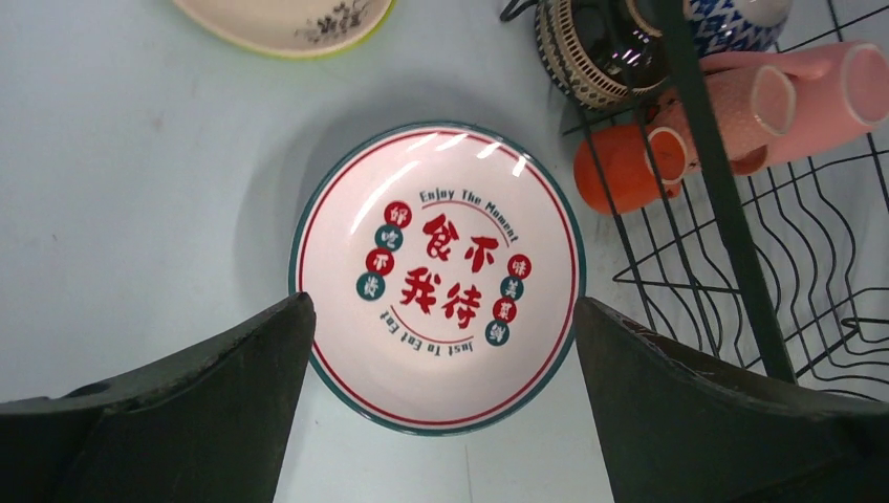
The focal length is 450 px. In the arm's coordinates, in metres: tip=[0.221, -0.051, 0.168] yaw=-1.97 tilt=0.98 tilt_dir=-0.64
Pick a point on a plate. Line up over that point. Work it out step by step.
Plate: at (436, 256)
Spot straight below the gripper: (368, 292)
Offset right in the image ≈ 0.046 m
Offset up in the image ≈ 0.024 m
Image right, in the arm's axes = (cos(yaw), sin(yaw)) = (cos(-1.97), sin(-1.97)) = (-0.389, -0.921)
Image up, in the arm's axes = (-sin(yaw), cos(yaw)) = (0.921, -0.389)
Move = offset right × image right + offset up × image up = 0.046 × (-0.389, -0.921) + 0.024 × (0.921, -0.389) = (0.004, -0.052) m
New position = tip + move = (0.221, -0.051) + (0.004, -0.052) = (0.225, -0.103) m
Length of the move = √(0.004² + (-0.052)²) = 0.052 m
Lined up before moving (within 0.02 m)? 0.052 ≥ 0.02, so no
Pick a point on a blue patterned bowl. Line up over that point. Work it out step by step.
Blue patterned bowl: at (736, 25)
Spot straight below the gripper: (368, 292)
Offset right in the image ≈ 0.274 m
Offset up in the image ≈ 0.202 m
Image right, in the arm's axes = (cos(yaw), sin(yaw)) = (cos(-1.97), sin(-1.97)) = (-0.389, -0.921)
Image up, in the arm's axes = (-sin(yaw), cos(yaw)) = (0.921, -0.389)
Move = offset right × image right + offset up × image up = 0.274 × (-0.389, -0.921) + 0.202 × (0.921, -0.389) = (0.079, -0.331) m
New position = tip + move = (0.221, -0.051) + (0.079, -0.331) = (0.300, -0.382) m
Length of the move = √(0.079² + (-0.331)²) = 0.340 m
Lined up before moving (within 0.02 m)? 0.340 ≥ 0.02, so no
